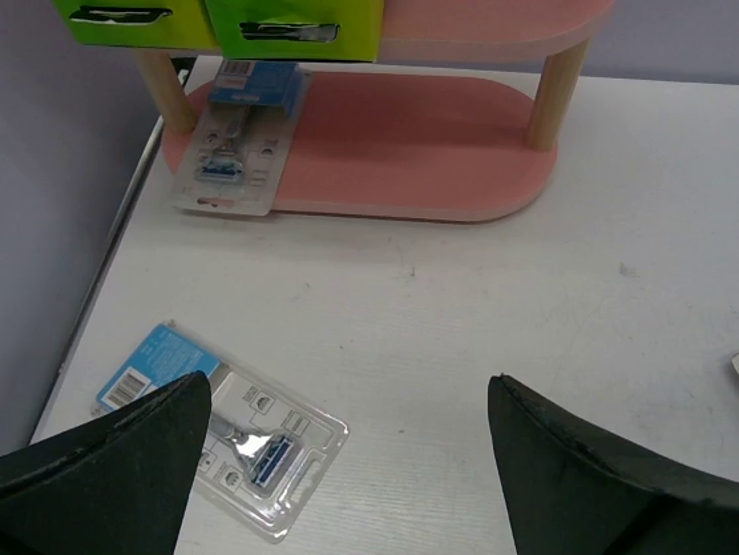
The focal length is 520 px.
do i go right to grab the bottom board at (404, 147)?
Yes
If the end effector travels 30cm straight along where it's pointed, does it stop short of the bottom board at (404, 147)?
Yes
